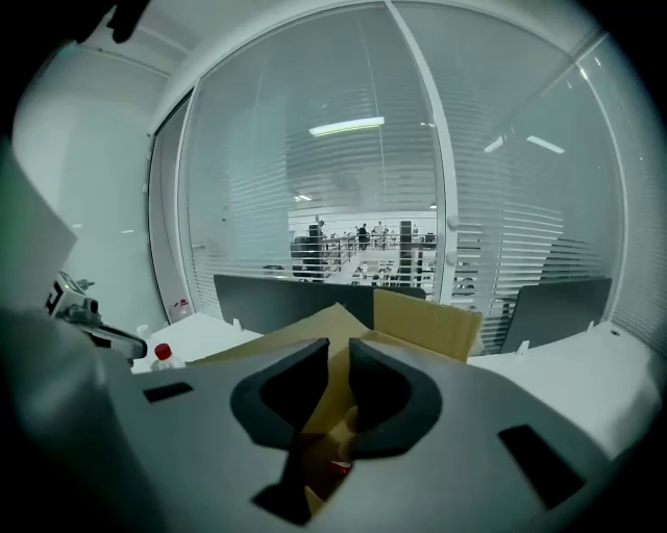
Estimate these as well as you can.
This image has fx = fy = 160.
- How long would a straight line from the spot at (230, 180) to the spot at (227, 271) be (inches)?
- ~16.4 in.
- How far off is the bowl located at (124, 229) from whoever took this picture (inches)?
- Bowl not found.
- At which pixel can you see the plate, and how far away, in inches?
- Not in view.
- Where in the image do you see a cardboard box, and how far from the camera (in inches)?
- (418, 316), 8.4 in
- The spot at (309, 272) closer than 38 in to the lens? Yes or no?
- Yes.
